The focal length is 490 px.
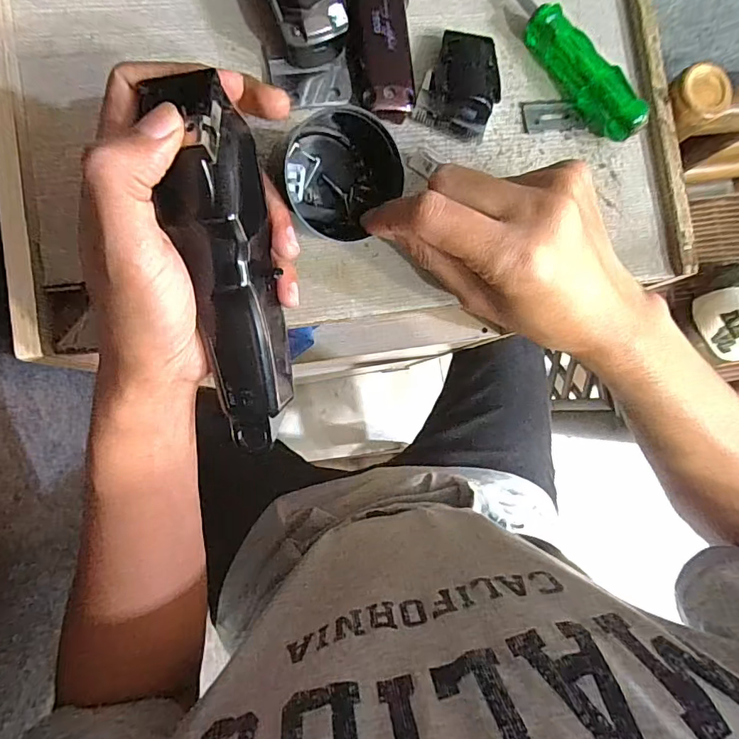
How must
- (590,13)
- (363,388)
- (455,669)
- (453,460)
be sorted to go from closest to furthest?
(455,669), (590,13), (453,460), (363,388)

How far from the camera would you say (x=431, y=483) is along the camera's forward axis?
1.834 ft

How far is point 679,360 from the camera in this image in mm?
279

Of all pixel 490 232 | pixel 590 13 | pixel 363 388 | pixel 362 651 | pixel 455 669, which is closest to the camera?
pixel 490 232

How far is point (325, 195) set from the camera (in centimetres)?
27.4

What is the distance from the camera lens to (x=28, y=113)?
26.1 centimetres

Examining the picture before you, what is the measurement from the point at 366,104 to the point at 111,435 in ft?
0.75

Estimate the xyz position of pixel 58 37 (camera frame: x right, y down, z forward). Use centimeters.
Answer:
(-17.2, -18.4, 27.1)

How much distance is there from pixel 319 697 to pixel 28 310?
9.75 inches

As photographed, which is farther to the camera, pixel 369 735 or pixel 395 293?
pixel 395 293

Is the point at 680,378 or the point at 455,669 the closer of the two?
the point at 455,669

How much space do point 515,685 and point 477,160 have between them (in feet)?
0.94

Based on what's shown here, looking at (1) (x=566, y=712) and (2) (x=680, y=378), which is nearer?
(1) (x=566, y=712)

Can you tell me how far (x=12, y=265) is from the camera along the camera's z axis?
0.25 meters

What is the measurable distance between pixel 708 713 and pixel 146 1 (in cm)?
45.8

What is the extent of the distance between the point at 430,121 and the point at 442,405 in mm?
441

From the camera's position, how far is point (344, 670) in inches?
10.40

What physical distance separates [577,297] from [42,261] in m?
0.28

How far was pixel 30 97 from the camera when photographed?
263 mm

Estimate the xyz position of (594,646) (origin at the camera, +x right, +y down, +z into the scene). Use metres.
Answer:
(0.113, 0.138, 0.244)

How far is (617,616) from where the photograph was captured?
27.5 centimetres

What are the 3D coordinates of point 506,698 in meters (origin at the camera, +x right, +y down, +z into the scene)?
(0.063, 0.152, 0.225)

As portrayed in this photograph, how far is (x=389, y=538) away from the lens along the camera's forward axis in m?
0.41
